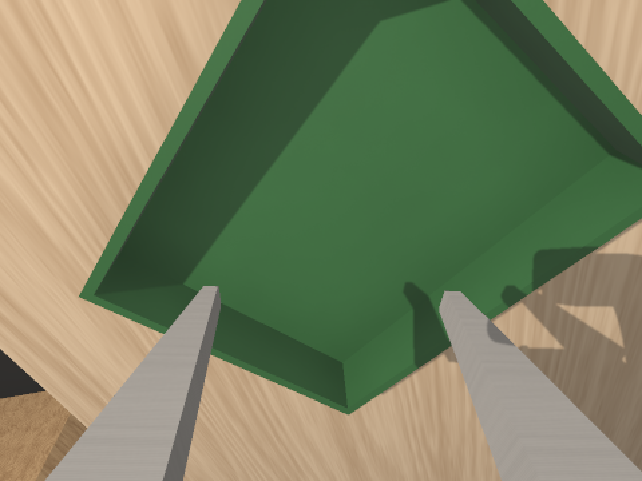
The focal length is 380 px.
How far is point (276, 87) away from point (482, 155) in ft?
0.344

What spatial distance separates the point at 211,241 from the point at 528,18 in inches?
6.74

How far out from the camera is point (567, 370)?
0.304 meters

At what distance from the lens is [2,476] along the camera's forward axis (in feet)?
4.649

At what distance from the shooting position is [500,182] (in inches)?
8.00

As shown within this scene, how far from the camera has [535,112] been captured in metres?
0.183

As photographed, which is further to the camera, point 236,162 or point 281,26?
point 236,162

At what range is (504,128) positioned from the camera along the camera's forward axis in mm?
187

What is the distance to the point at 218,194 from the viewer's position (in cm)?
19.8

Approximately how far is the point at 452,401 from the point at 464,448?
81 millimetres

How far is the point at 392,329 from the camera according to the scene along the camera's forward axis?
10.19 inches

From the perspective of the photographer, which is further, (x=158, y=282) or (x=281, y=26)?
(x=158, y=282)

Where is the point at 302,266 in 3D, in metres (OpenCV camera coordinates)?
(-0.012, 0.016, 0.229)

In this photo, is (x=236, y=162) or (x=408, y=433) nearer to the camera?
(x=236, y=162)

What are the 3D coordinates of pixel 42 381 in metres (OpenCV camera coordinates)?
(-0.222, 0.112, 0.288)

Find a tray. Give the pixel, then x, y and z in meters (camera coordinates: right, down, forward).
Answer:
(377, 183), at (0.028, -0.029, 0.200)

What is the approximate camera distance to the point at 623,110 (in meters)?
0.148

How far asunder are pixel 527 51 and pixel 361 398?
8.14 inches
